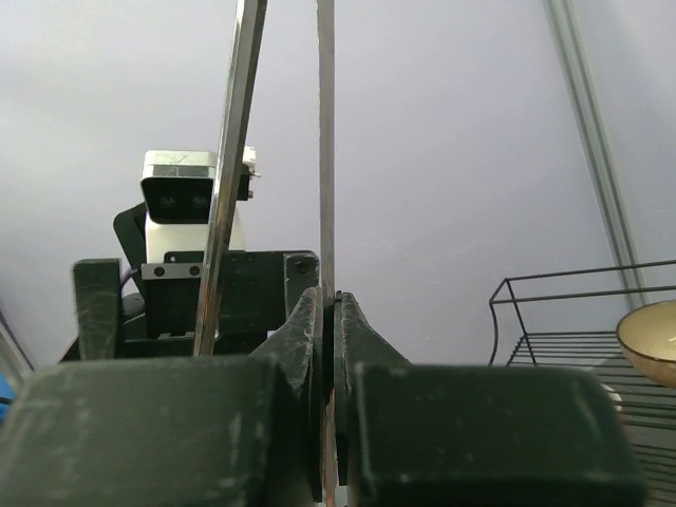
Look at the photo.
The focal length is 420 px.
Comparing how far pixel column 23, row 182 and pixel column 223, row 304 are from the camera, the nearer is pixel column 223, row 304.
As the crow flies, pixel column 646, row 165 to pixel column 223, row 304 is seven hundred eighty-three millimetres.
Measured from the camera, pixel column 101, row 445 is thirty millimetres away.
Seen from the camera, pixel column 435, row 303 lies at a depth of seven hundred forty-four millimetres.
From the lens, pixel column 306, row 343 is about ninety-four millimetres away.
The distance from the camera to pixel column 646, row 165 is seven hundred eleven millimetres.
The range from the camera to pixel column 99, row 306 is two hundred fifteen millimetres.
A string stretched from pixel column 435, row 303 to pixel column 101, row 445 would measure seven hundred forty-two millimetres.
